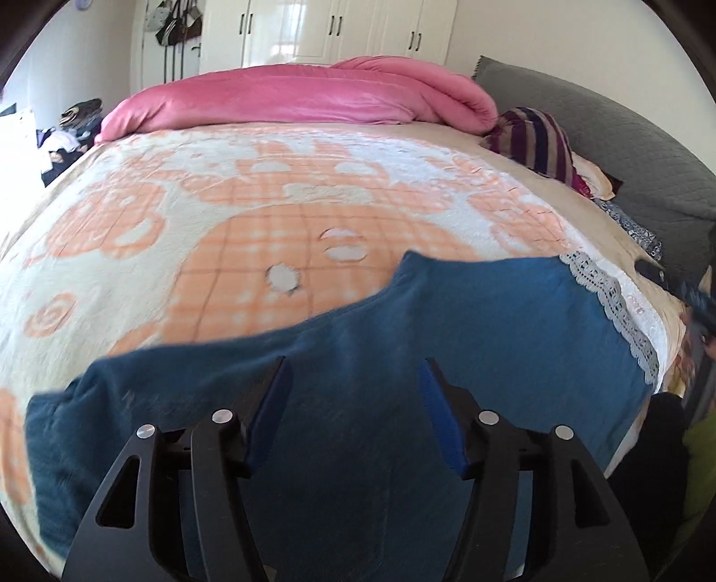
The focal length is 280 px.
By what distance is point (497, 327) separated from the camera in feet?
0.614

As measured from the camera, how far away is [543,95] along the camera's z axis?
3.392 feet

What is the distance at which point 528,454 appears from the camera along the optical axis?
0.058m

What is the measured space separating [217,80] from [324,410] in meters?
0.907

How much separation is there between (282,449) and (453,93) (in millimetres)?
1347

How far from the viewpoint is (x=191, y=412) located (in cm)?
10.0

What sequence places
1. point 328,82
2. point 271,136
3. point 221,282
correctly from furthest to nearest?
point 328,82 → point 271,136 → point 221,282

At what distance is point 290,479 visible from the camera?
98 mm

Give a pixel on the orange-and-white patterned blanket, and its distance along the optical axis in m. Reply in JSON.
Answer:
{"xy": [223, 233], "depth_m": 0.232}

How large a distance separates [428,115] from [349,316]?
3.914 feet

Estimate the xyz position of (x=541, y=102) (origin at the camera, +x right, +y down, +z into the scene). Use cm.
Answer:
(113.3, -117.6, 106.5)

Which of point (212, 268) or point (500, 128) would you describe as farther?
point (500, 128)

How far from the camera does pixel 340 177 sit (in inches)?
14.06

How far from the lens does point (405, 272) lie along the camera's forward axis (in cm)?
20.3

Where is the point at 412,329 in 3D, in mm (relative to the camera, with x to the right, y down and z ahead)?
(36, 22, 171)

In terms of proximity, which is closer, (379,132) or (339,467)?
(339,467)

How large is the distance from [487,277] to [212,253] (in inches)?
9.53

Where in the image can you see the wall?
(112,37)

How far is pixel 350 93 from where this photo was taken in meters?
0.668
